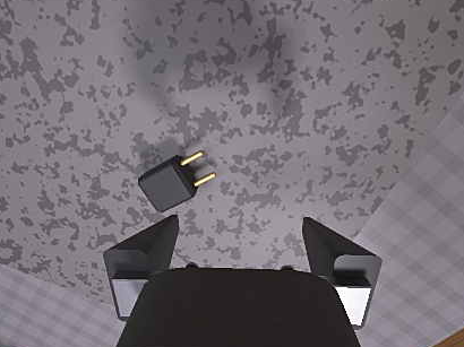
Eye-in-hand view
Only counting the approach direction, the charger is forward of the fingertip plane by 5.3 centimetres.
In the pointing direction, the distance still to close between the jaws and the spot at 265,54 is 7.6 centimetres.
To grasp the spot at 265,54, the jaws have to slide right.
